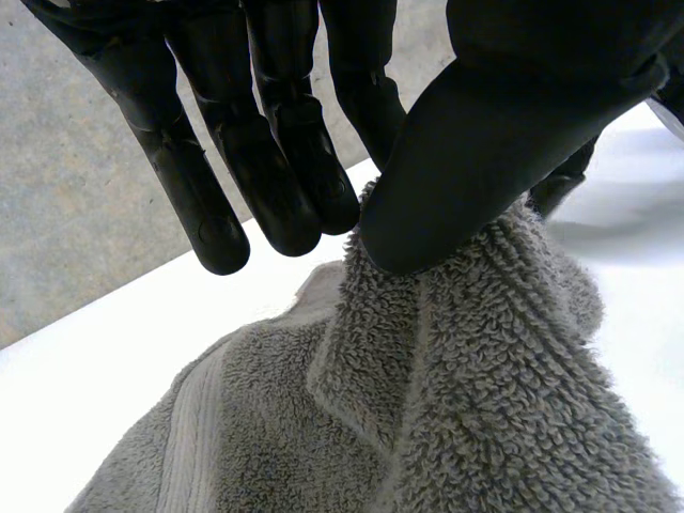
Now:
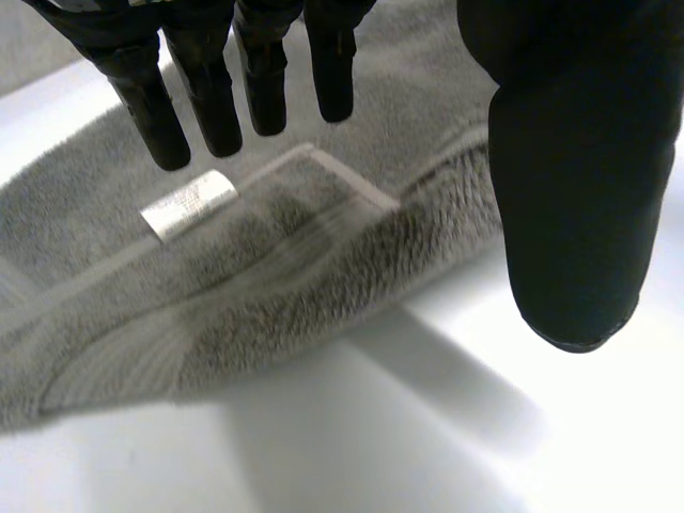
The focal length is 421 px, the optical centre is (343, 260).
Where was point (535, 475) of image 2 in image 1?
out of view
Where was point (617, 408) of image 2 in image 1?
out of view
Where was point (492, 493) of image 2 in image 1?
out of view
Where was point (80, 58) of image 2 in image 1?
[247, 218]
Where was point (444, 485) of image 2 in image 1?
out of view
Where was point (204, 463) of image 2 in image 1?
out of view
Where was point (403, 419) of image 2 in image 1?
out of view
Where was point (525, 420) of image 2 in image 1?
out of view
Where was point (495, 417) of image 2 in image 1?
out of view
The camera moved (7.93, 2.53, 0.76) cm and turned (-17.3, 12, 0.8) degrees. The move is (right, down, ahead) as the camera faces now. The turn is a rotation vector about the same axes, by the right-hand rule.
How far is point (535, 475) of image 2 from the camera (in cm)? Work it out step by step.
In image 1: out of view, so can't triangulate
Depth ≈ 20.6 cm
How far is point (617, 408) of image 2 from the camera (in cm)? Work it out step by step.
In image 1: out of view, so can't triangulate
Depth ≈ 21.5 cm
